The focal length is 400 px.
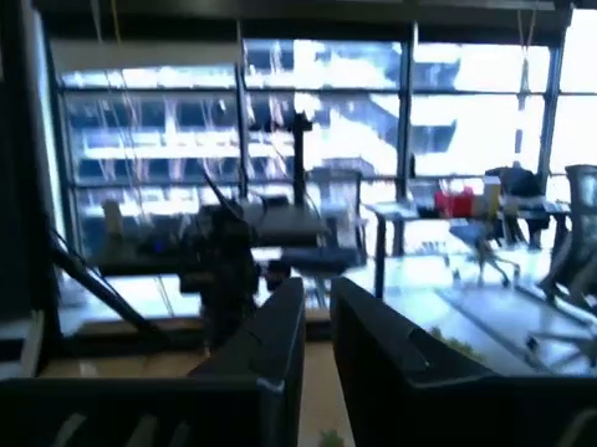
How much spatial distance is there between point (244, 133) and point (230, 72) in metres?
0.476

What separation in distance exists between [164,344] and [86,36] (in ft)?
8.795

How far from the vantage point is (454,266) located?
3.599 meters

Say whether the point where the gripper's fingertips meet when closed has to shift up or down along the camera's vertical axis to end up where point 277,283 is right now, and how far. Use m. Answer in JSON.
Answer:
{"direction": "down", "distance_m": 0.087}

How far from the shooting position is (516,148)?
3766mm

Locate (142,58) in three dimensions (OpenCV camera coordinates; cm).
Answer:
(-110.7, -116.6, 278.2)

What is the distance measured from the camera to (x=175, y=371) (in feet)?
2.558

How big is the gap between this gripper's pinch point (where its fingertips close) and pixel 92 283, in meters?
0.776

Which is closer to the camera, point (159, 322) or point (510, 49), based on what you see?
point (159, 322)

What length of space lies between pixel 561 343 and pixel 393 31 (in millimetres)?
2647

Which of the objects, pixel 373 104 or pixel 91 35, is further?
pixel 373 104

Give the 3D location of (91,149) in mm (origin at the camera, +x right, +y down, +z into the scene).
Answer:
(-1622, -579, 3054)

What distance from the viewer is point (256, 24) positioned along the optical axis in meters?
3.177

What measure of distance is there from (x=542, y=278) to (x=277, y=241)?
204.1 centimetres

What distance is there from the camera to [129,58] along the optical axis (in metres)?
2.770

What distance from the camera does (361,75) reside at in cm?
341.7

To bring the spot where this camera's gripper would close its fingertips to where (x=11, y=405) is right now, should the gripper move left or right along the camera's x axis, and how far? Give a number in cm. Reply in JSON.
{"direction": "left", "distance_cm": 3.0}

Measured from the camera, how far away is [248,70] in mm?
3249

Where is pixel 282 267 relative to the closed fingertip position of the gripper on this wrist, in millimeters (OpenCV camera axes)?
(-33, 59, 600)

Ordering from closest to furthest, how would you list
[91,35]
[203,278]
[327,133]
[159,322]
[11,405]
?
[11,405], [203,278], [159,322], [91,35], [327,133]

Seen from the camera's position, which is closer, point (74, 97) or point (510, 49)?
point (74, 97)

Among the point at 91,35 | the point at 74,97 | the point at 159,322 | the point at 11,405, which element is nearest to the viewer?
the point at 11,405

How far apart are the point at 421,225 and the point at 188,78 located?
7.419 ft

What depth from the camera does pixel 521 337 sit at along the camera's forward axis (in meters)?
2.721

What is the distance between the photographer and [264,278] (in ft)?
2.278

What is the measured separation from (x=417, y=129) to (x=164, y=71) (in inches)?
86.21

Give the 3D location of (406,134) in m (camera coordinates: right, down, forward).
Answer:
(0.943, -0.783, 3.595)
